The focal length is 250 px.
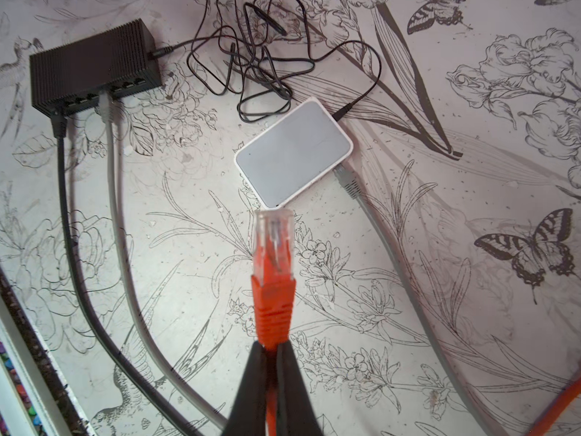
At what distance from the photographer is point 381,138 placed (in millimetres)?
267

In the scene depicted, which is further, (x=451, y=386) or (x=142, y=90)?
(x=142, y=90)

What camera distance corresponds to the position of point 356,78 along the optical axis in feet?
0.918

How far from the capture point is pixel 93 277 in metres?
0.244

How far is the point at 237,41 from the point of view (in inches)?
11.24

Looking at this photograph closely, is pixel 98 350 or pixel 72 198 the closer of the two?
pixel 98 350

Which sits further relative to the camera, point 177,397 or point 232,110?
point 232,110

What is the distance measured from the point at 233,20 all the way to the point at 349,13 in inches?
5.44

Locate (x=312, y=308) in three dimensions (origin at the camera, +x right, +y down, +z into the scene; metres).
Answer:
(0.019, 0.079, 0.239)

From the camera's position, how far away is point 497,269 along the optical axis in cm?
24.5

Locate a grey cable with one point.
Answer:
(114,197)

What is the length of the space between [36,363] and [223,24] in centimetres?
40.7

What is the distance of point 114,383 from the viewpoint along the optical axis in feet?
0.745

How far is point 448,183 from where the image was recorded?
0.849ft

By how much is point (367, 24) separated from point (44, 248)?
1.419ft

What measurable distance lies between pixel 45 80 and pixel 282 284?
1.204ft

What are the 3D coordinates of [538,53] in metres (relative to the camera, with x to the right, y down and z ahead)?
(0.257, -0.161, 0.282)

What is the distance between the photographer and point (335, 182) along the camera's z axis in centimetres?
26.0

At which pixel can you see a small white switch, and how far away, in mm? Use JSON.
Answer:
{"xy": [293, 151], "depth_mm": 243}
